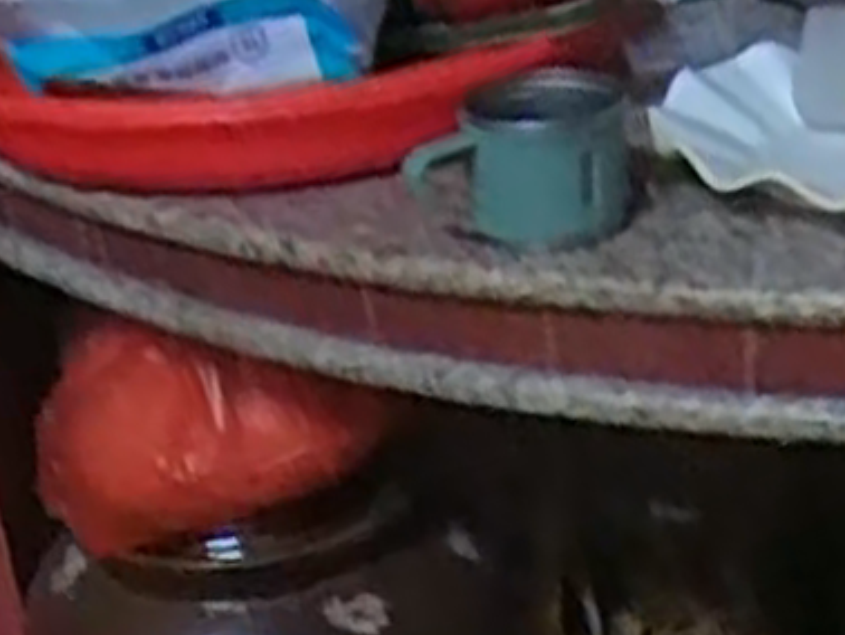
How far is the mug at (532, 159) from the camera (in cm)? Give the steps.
Edges: (404, 159), (633, 159)
True span ≈ 8.9 cm
Apparent span = 633 − 404 = 229 px
Focal length ≈ 1660 px
Distance from the camera = focal length × true span ÷ apparent span = 1660 × 8.9 ÷ 229 = 64.5 cm
